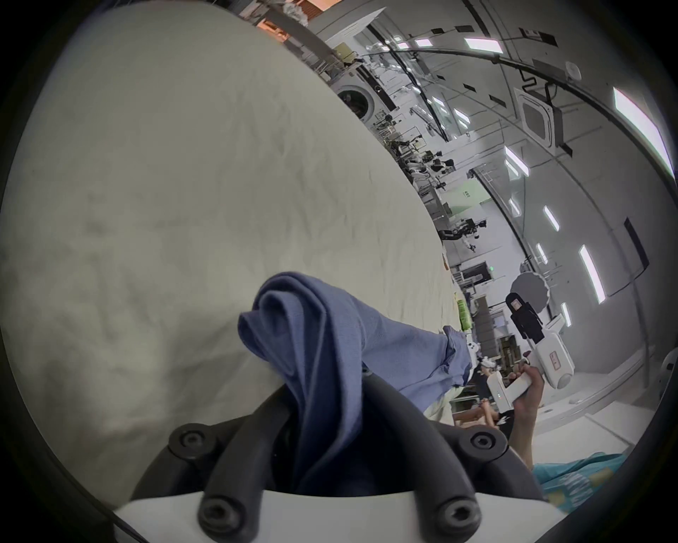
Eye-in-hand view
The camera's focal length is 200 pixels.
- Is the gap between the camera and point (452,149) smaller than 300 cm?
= Nope.
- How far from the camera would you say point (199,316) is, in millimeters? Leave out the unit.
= 90
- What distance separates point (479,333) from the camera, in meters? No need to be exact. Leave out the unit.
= 2.93
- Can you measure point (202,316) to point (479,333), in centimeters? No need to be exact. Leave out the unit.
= 398
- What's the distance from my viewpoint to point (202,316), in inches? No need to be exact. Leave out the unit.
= 4
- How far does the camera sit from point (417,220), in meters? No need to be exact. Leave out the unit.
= 0.75
